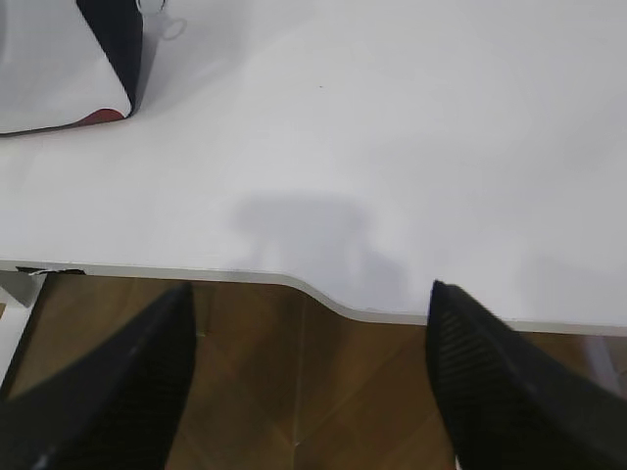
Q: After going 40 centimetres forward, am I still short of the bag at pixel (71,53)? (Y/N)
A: N.
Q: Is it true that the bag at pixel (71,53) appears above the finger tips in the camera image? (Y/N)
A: Y.
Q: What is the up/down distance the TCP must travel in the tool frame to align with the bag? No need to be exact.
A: According to the wrist camera, the bag sits relative to the claw's center line at 3 centimetres up.
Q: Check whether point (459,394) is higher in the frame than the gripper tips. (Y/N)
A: N.
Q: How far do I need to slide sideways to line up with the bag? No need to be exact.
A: The left/right gap between the gripper fingers and the bag measures 18 centimetres left.
